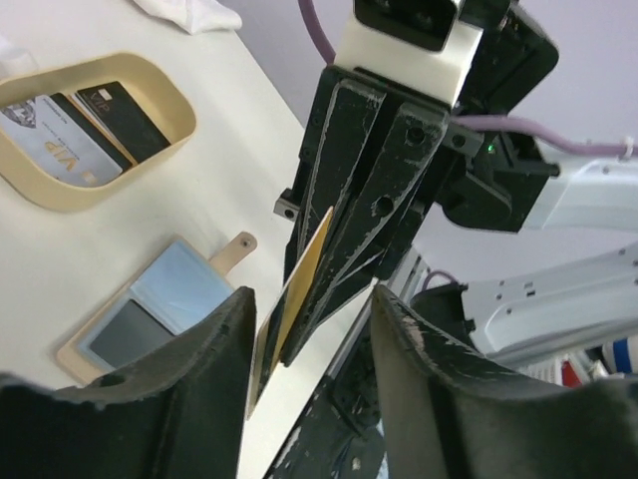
Compute the depth of point (78, 447) in camera coordinates. 0.045 meters
Compute the depth of point (179, 387) in camera coordinates. 0.068 meters
Compute the depth of point (403, 324) in camera coordinates. 0.103 meters
